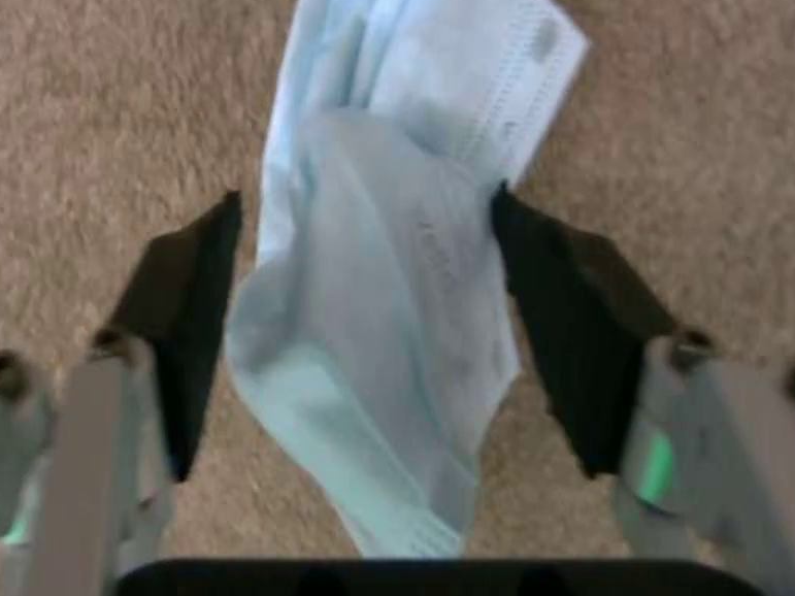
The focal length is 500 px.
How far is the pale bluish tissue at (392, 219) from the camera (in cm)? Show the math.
True size ≈ 6.1 cm
Edge pixels: (260, 191), (496, 241)
Apparent size = √((496 - 260)² + (241 - 191)²) = 241 px
Distance from the camera = focal length × true size / apparent size = 500 × 6.1 / 241 = 12.7 cm
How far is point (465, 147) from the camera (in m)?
0.12
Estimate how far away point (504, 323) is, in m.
0.13
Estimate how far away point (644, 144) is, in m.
0.12
